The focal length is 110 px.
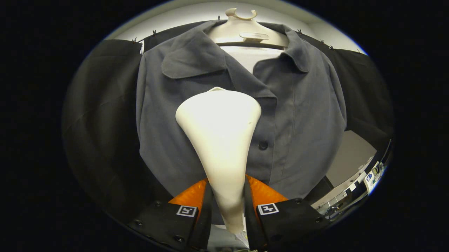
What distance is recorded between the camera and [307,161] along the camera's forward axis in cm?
21.1

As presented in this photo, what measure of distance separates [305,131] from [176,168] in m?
0.262

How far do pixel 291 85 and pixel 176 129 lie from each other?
0.204 meters

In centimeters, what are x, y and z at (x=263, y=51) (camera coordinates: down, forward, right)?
(-14.6, 13.3, 5.7)

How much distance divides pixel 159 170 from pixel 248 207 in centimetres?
18.5

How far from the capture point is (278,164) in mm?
209

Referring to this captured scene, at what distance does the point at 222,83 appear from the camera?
0.145 m

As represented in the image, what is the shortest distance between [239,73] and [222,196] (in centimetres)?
17.7

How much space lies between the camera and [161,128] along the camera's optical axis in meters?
0.162

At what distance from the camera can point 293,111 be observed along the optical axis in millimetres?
172

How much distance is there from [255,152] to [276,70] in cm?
16.1

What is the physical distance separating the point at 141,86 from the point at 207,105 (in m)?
0.131

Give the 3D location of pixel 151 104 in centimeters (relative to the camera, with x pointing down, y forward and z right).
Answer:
(-4.8, 14.9, -11.9)

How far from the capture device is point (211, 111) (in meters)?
0.122

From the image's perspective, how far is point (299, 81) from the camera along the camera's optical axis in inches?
5.99

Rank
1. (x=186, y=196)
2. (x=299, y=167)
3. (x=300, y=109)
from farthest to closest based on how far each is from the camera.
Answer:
(x=299, y=167)
(x=300, y=109)
(x=186, y=196)

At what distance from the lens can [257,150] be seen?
19.4cm

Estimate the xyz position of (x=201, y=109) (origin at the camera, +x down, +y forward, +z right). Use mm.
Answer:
(-27, 123, -28)

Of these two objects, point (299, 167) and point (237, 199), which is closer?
point (237, 199)

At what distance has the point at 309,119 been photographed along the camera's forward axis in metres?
0.179

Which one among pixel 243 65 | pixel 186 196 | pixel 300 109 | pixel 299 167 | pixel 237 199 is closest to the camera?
pixel 186 196

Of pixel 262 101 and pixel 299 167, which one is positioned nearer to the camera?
pixel 262 101

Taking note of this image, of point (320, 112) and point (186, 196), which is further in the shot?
point (320, 112)
